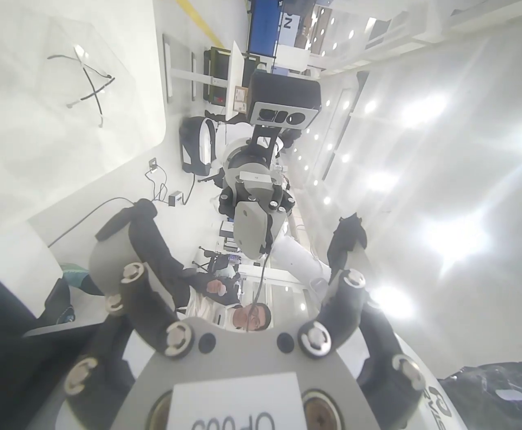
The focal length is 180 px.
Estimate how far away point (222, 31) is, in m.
3.015
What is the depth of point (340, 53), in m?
5.145
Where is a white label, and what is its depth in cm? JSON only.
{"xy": [267, 402], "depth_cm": 4.6}
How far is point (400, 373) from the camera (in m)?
0.062
